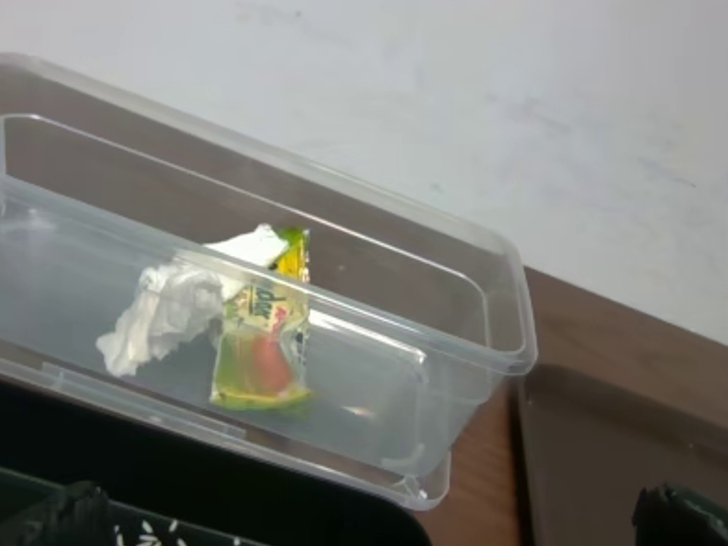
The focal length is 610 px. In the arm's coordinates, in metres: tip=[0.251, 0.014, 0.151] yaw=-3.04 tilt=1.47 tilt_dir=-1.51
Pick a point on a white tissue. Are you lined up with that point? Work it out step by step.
White tissue: pixel (181, 294)
Where the gripper would land if lowered straight down: below the image
Error right in the image ≈ -0.058 m
Error up in the image ≈ 0.163 m
Image right, in the arm's axes = (cos(yaw), sin(yaw)) = (cos(-3.04), sin(-3.04)) = (-0.995, -0.101)
Image up, in the arm's axes = (-sin(yaw), cos(yaw)) = (0.101, -0.995)
Move = error right × image right + error up × image up = -0.058 × (-0.995, -0.101) + 0.163 × (0.101, -0.995) = (0.074, -0.156) m
Goal = tip + move = (0.251, 0.014) + (0.074, -0.156) = (0.325, -0.142) m
Length of the move = √(0.074² + (-0.156)²) = 0.173 m
Lined up (within 0.02 m)? 0.173 ≥ 0.02, so no
